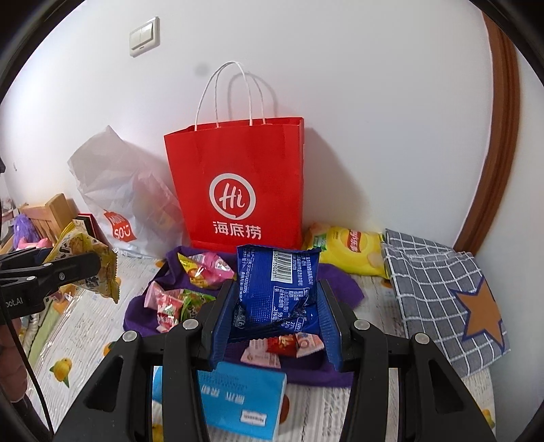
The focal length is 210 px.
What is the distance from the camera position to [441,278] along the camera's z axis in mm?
336

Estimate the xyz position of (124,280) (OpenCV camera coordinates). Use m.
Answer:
(-0.346, 0.111, 0.378)

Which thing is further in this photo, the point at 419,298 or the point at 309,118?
the point at 309,118

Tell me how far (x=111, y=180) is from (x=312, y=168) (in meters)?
0.399

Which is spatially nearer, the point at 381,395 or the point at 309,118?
the point at 381,395

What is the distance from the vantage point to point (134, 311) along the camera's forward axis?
0.912 feet

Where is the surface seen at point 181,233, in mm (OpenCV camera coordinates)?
(-212, 4, 436)

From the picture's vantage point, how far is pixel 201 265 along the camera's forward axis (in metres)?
0.333

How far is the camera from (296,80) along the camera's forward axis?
0.299 metres

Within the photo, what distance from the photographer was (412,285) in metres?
0.302

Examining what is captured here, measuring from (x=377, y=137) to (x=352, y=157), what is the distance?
0.216 ft

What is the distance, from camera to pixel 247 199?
334mm

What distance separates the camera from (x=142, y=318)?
28.7cm

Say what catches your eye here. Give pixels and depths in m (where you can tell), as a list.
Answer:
- purple cloth (340,282): 0.341 m
- yellow chip bag (350,248): 0.398 m
- blue snack packet (279,289): 0.109 m
- star (481,312)
- light blue box (238,401): 0.165 m

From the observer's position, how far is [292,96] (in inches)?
12.55

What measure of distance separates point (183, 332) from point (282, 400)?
181 mm

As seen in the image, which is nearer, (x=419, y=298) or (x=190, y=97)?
(x=419, y=298)

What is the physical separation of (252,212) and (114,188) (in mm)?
280
